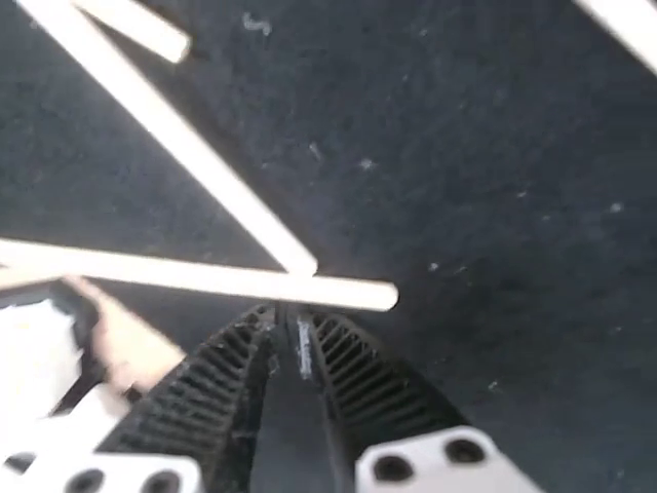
Camera-to-spot at column 538, row 277 range? Use inches. Round it.

about 4 inches

From where this photo was taken, how far away is the spot at column 71, row 357? Use inches. Round it.

about 6 inches

How far into the scene is the spot at column 27, row 299, counting from the camera? Use inches. Round it.

about 5 inches

How far off is the spot at column 52, row 79 from whoever took this picture? Use inches. Round it.

about 4 inches

Find the distance between the spot at column 71, row 357 and the spot at column 52, row 79. Use inches. Round it.

about 3 inches

Which of these two is further from the camera: the spot at column 235, row 102, the spot at column 66, row 293?

the spot at column 66, row 293

